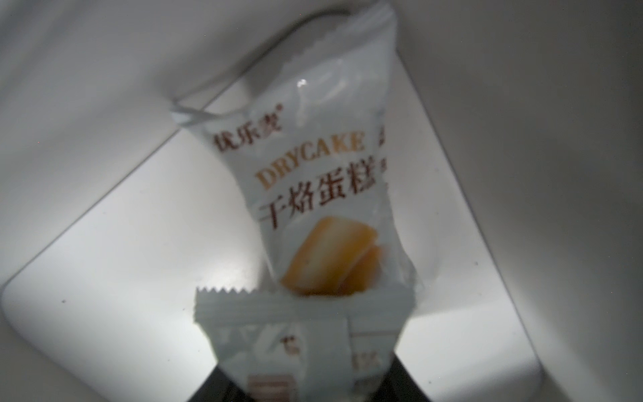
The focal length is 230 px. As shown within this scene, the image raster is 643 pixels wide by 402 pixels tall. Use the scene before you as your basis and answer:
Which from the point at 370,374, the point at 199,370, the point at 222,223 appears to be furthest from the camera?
the point at 199,370

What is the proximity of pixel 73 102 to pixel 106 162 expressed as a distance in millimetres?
18

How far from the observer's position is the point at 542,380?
0.337 feet

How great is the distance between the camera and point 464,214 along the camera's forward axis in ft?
0.255

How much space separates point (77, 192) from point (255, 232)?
0.203 ft

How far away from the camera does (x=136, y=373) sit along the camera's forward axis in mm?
105

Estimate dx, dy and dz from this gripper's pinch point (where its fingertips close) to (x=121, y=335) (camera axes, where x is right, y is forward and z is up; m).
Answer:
(-0.083, 0.002, -0.005)

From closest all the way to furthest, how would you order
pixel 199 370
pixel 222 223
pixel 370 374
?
1. pixel 370 374
2. pixel 222 223
3. pixel 199 370

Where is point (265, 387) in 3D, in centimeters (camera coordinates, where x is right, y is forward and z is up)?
(-1.1, 5.5, -4.3)

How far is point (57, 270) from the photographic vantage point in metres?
0.087

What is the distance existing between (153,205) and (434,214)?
0.097 meters

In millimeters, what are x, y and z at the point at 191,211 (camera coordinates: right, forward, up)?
(-42, 79, -5)

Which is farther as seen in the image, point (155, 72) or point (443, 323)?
point (443, 323)

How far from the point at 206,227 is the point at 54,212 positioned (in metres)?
0.054

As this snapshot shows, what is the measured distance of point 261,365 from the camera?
0.175ft

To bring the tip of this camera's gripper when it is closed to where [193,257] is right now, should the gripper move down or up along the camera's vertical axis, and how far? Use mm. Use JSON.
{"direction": "up", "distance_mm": 29}

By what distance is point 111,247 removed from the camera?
8.4cm

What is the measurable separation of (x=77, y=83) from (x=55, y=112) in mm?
13

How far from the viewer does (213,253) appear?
84 mm

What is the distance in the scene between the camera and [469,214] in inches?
3.06

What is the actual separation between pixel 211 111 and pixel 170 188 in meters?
0.029

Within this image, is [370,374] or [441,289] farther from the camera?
[441,289]

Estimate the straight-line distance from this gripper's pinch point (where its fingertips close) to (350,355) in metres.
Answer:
0.046

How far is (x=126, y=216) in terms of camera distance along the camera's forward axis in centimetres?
7.9

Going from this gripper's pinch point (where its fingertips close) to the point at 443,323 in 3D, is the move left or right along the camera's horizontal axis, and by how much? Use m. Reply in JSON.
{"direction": "right", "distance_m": 0.054}

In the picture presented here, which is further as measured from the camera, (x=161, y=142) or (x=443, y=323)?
(x=443, y=323)

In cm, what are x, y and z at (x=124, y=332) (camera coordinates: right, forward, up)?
(-8.1, 9.7, -5.5)
